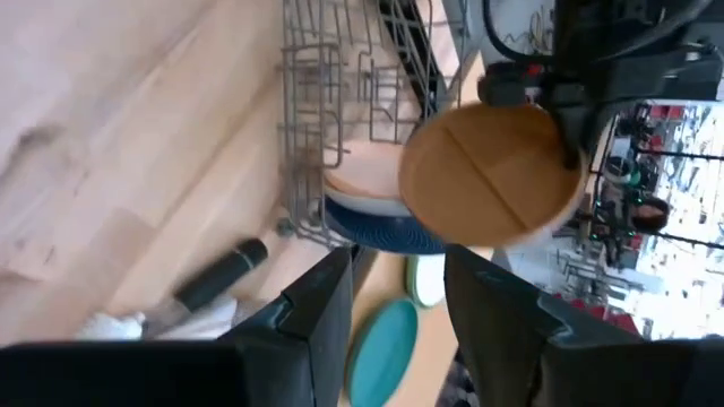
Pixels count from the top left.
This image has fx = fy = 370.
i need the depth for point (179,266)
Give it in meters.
About 0.402 m.
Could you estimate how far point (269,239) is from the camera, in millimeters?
It's roughly 498 mm from the lens.
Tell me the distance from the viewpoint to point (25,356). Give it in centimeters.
3.4 cm or so.
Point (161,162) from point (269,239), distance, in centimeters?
I'd say 17.8 cm.
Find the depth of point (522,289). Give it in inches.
Point (522,289) sits about 2.9 in away.
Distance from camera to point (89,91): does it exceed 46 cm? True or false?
false
